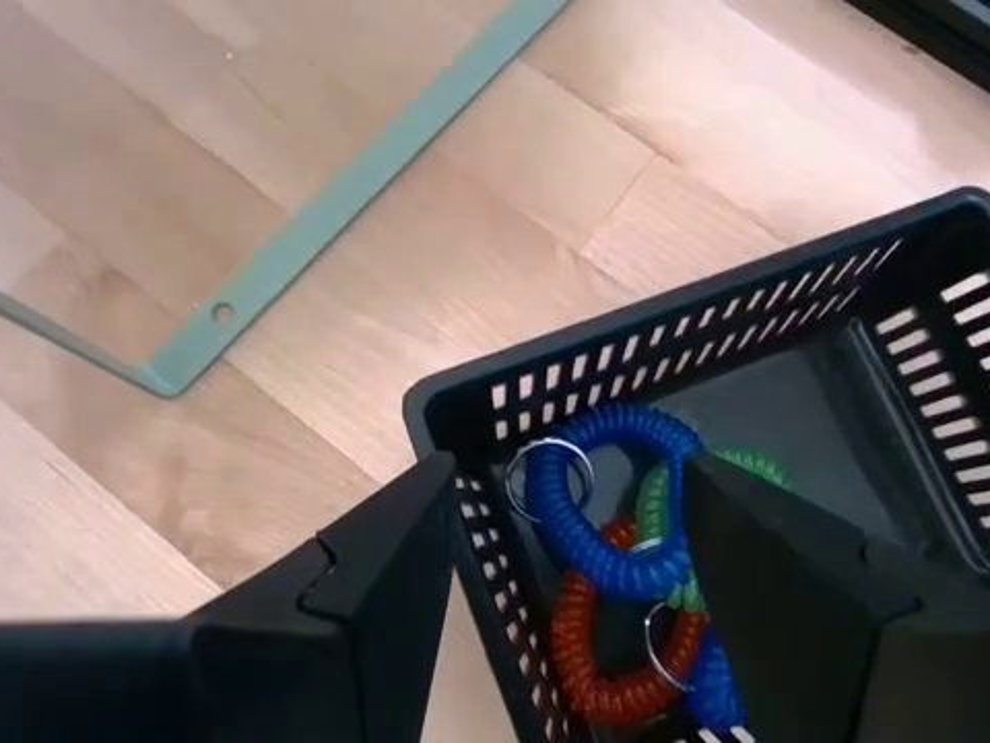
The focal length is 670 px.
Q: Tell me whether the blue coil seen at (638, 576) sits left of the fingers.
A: nope
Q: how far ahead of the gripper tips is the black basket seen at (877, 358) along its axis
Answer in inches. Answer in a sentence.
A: Depth-wise, along the approach, the black basket seen at (877, 358) lies in front of the fingers by 3.9 in.
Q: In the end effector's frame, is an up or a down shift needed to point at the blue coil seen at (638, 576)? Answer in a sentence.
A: In the gripper frame, the vertical direction toward the blue coil seen at (638, 576) is down.
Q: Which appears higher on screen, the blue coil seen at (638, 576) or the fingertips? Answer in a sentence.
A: The fingertips are higher in the image.
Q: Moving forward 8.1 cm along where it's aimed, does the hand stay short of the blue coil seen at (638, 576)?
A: nope
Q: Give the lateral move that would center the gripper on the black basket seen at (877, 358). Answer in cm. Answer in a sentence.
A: For the fingers to line up with the black basket seen at (877, 358), the hand should shift 10.1 cm to the right.
